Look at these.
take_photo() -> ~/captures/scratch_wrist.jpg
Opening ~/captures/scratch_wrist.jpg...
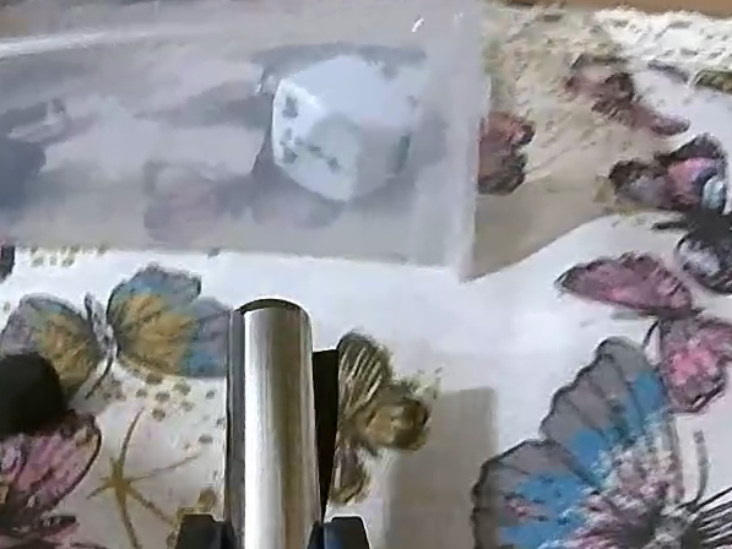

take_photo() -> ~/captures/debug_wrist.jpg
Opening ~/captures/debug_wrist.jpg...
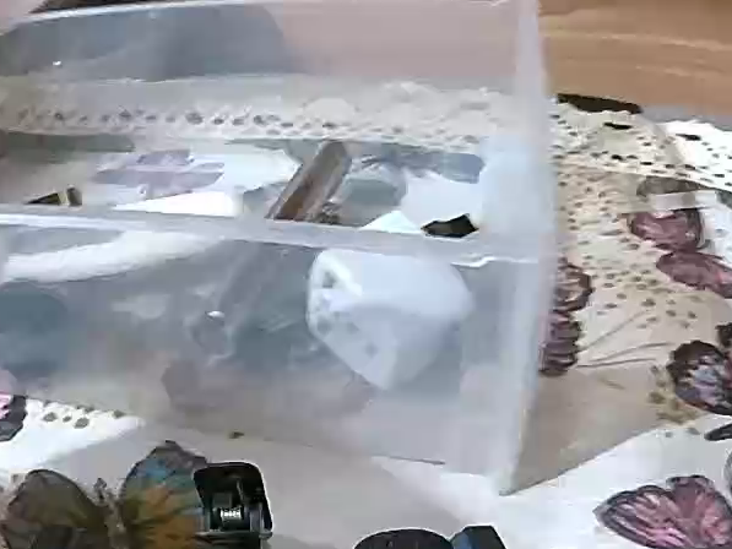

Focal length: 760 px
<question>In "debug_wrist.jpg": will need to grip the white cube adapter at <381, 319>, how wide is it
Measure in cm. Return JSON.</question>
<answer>{"answer_cm": 3.3}</answer>
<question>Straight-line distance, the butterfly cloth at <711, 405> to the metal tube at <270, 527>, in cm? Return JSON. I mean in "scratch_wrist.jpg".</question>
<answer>{"answer_cm": 11.4}</answer>
